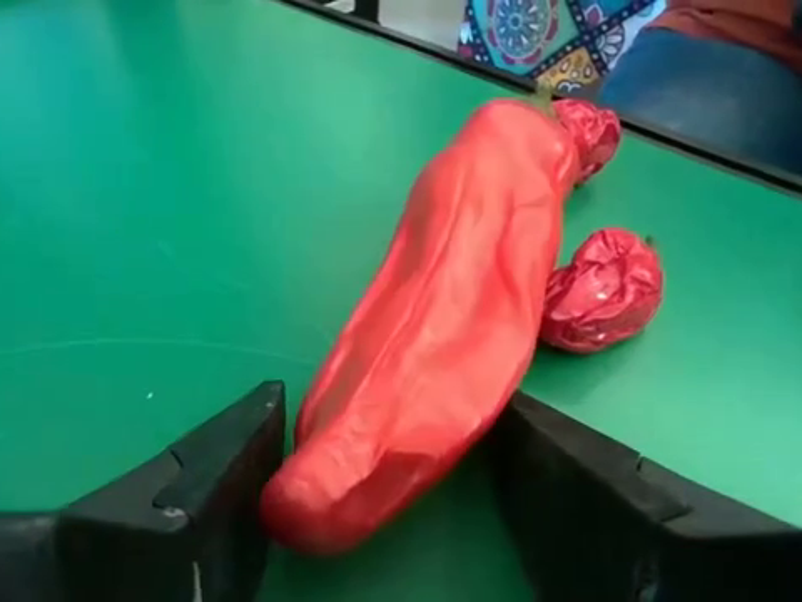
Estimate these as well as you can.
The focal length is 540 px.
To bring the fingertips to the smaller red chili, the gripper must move 1.8 inches right, 0.8 inches up and 0.6 inches forward.
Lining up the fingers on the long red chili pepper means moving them 0.3 inches right and 0.9 inches up.
